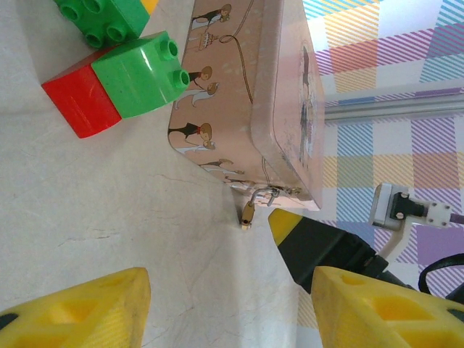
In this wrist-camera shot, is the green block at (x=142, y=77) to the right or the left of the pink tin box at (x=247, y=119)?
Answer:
left
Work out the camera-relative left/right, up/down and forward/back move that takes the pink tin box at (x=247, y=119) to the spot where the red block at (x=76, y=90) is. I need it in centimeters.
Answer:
left by 8.7; up by 0.5; back by 4.9
